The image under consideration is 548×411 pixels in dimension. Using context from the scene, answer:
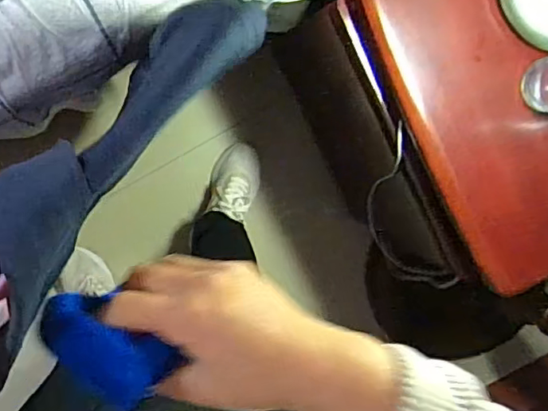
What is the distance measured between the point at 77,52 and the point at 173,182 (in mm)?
607

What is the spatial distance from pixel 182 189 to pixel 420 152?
23.33 inches

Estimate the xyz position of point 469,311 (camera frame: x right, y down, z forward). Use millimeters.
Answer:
(366, 207, 1155)

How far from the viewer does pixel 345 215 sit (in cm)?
132.5

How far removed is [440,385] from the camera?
0.972 feet

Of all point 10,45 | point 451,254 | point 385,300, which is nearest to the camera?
point 10,45

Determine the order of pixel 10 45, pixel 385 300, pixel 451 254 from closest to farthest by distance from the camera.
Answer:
pixel 10 45
pixel 451 254
pixel 385 300

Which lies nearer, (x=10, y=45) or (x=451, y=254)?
(x=10, y=45)

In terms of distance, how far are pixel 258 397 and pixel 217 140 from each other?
0.89 metres

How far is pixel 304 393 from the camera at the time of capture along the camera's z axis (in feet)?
0.94

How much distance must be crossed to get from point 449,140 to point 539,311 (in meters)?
0.48

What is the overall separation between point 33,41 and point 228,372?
1.555 feet

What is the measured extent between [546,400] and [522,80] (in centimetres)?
76.0

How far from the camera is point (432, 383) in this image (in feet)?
0.96

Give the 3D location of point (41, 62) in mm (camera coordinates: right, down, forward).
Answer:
(-271, -167, 601)

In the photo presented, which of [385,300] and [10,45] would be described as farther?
[385,300]

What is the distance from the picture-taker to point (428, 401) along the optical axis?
0.29 meters

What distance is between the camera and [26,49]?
1.916ft

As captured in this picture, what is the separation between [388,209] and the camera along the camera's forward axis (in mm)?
936

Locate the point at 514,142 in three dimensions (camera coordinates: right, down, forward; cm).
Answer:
(29.2, -7.8, 75.5)

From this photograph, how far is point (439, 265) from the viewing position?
0.87m

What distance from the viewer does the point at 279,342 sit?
0.28m
